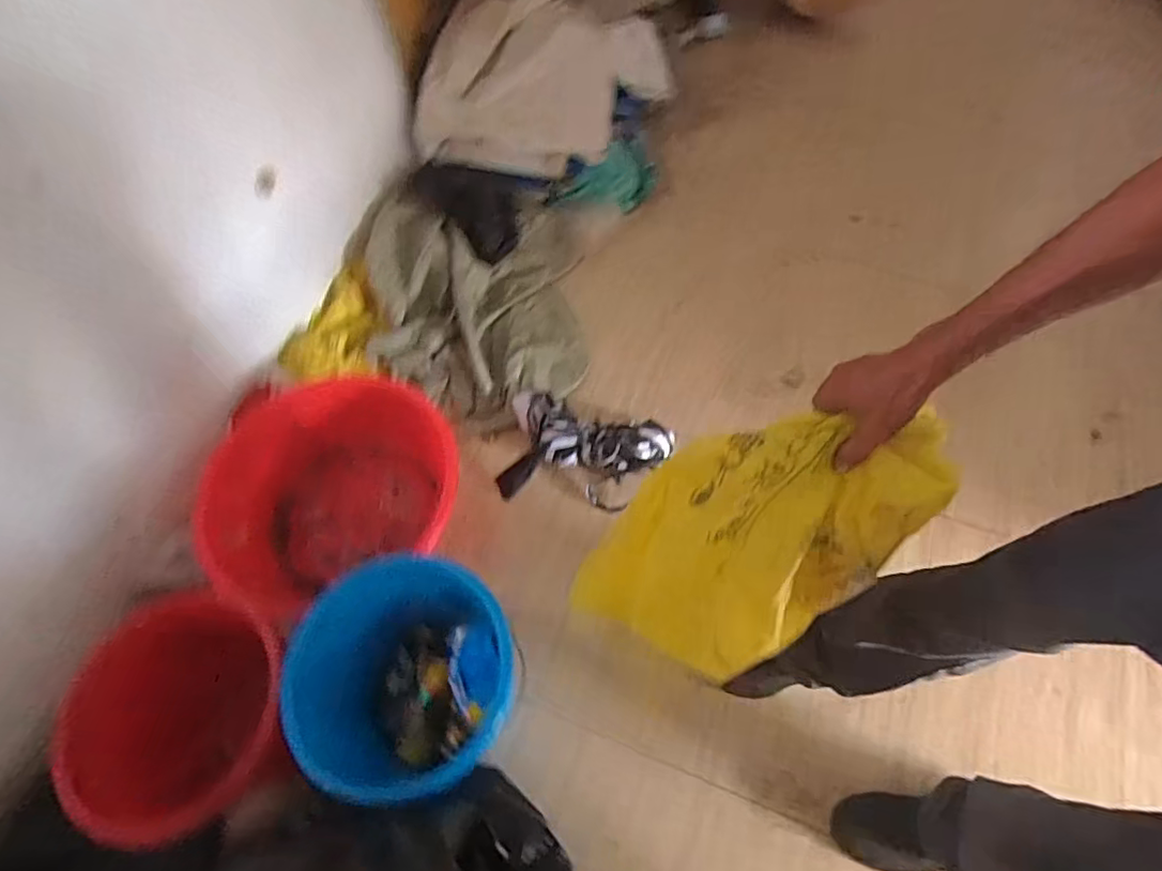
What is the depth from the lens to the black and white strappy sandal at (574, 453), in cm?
122.7
